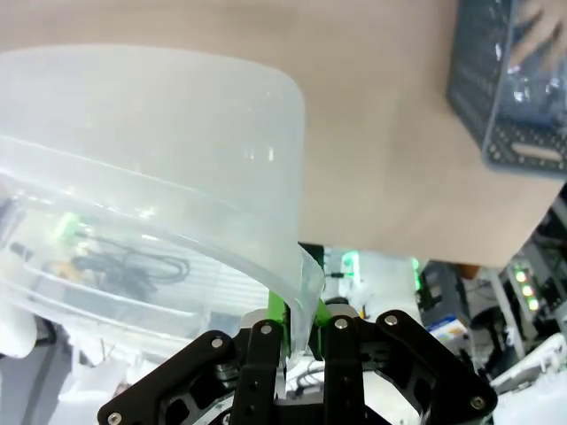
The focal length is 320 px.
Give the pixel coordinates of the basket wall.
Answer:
[177, 134]

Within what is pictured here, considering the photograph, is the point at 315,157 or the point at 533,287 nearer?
the point at 315,157

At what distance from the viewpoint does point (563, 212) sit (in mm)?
1116

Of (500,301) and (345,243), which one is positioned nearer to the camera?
(345,243)

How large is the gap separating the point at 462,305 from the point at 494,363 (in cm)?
86.3

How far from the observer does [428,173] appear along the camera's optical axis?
405 millimetres

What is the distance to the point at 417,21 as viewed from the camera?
0.906ft

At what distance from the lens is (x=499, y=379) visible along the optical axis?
4.108ft

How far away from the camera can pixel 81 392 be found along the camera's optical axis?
771 mm

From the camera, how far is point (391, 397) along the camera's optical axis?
43.0 cm

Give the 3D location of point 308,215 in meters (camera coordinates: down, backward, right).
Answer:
(-0.006, -0.469, 0.036)

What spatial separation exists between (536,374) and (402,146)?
158.6cm

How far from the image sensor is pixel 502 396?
3.816 feet

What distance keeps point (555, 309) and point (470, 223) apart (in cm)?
113.4

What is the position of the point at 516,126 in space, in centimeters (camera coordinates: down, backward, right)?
(-11.8, -31.9, 29.4)

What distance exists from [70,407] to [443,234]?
1.283m

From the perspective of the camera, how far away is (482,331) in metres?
2.303

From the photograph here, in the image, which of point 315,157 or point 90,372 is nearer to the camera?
point 315,157
